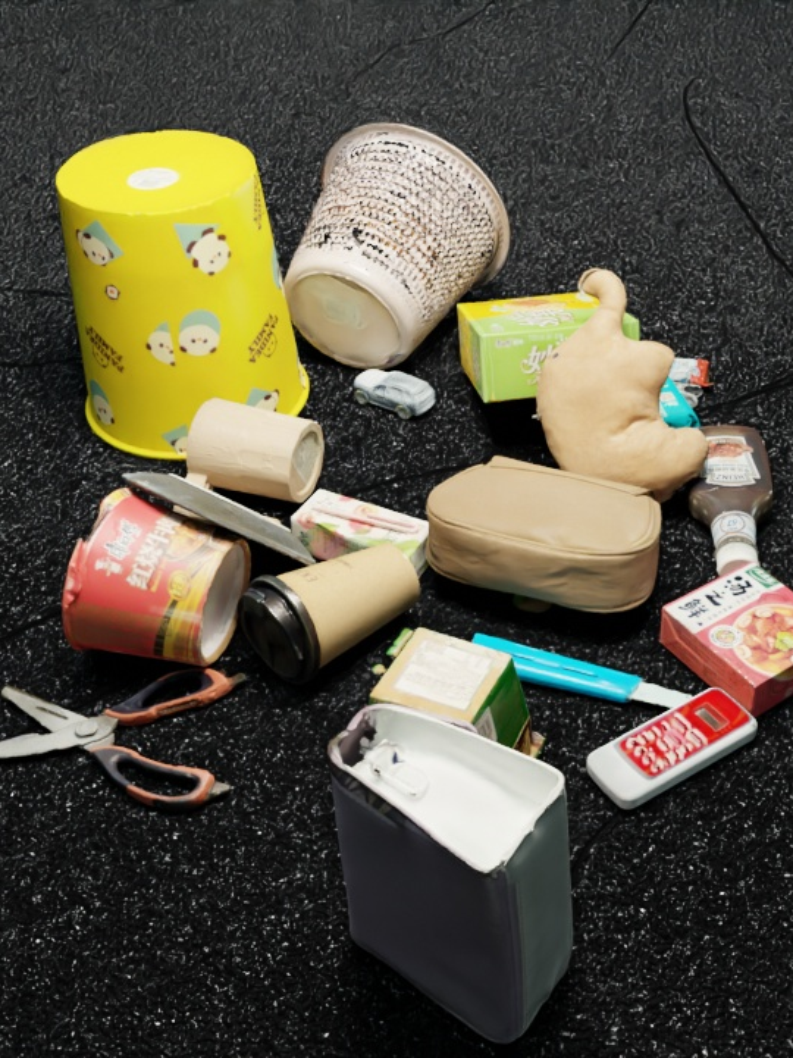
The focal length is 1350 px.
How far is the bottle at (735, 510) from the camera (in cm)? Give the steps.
Edge pixels: (721, 425), (721, 576)
Real size across the view ≈ 14.0 cm
Size in pixels = 576 − 425 = 151 px
Distance = focal length × real size / size in pixels = 1350 × 14.0 / 151 = 125.2 cm
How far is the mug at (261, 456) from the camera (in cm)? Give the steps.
Edge pixels: (182, 439), (321, 472)
Real size across the view ≈ 13.3 cm
Size in pixels = √((321 − 182)² + (472 − 439)²) = 143 px
Distance = focal length × real size / size in pixels = 1350 × 13.3 / 143 = 125.6 cm
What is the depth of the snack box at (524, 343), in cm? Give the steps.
Edge pixels: (456, 307), (596, 306)
Real size across the view ≈ 14.3 cm
Size in pixels = √((596 − 456)² + (307 − 306)²) = 140 px
Distance = focal length × real size / size in pixels = 1350 × 14.3 / 140 = 137.9 cm
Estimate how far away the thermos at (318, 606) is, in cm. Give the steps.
Edge pixels: (254, 651), (396, 546)
Real size across the view ≈ 14.5 cm
Size in pixels = √((396 − 254)² + (651 − 546)²) = 177 px
Distance = focal length × real size / size in pixels = 1350 × 14.5 / 177 = 110.6 cm
